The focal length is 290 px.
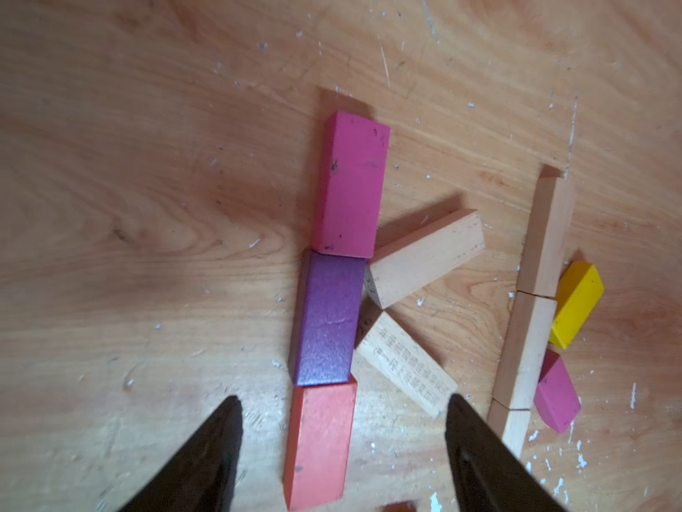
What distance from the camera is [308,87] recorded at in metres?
0.13

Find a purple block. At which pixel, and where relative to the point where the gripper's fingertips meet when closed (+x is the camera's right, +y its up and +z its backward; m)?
[328,319], offset (-0.007, 0.019, -0.042)

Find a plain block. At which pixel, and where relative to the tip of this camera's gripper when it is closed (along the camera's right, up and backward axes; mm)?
(426, 258), offset (45, 46, -58)

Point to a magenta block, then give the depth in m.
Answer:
(350,186), 0.133 m

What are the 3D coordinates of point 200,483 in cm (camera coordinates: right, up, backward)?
(-3.4, -5.1, -7.1)

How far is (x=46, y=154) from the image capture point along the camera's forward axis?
0.10 m

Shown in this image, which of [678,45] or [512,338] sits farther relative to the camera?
[678,45]

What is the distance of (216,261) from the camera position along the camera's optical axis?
0.420 feet

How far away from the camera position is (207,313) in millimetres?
130

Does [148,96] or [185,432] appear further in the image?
[185,432]

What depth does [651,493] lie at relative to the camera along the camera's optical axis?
348mm

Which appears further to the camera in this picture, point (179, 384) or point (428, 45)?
point (428, 45)

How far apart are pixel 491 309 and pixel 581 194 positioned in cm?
11.7

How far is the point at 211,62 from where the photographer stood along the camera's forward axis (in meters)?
0.12

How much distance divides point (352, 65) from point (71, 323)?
0.521ft

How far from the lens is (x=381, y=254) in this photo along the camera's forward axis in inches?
5.88

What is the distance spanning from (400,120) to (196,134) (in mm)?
101

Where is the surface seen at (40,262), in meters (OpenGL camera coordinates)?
(-0.110, -0.002, -0.105)

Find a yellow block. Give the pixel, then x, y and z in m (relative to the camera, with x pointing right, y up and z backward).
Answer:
(575, 306), at (0.176, -0.035, -0.214)

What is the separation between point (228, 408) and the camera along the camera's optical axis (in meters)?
0.09

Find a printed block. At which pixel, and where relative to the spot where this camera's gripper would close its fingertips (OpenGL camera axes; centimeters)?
(404, 363), offset (3.4, -0.7, -6.1)

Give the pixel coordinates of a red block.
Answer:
[320, 443]

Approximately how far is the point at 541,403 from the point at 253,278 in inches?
9.20
